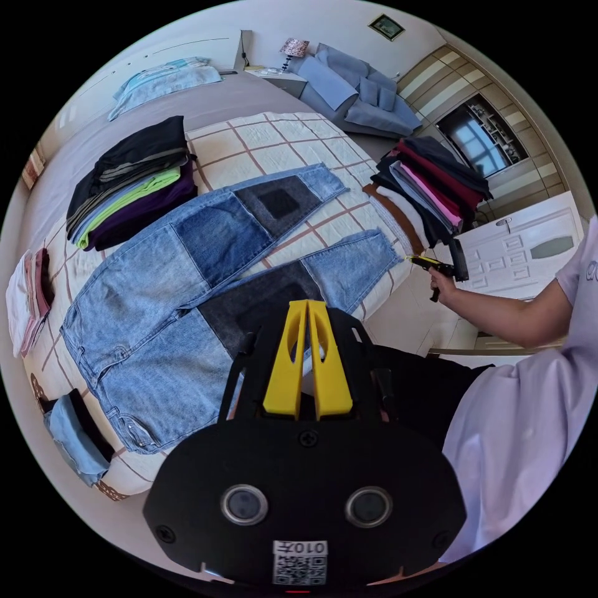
Depth to the spot at <456, 326>, please.
74.9 inches

the spot at <177, 286> vs the spot at <422, 302>, which is further away
the spot at <422, 302>

is the spot at <178, 255> nearer to camera compared to the spot at <402, 297>
yes

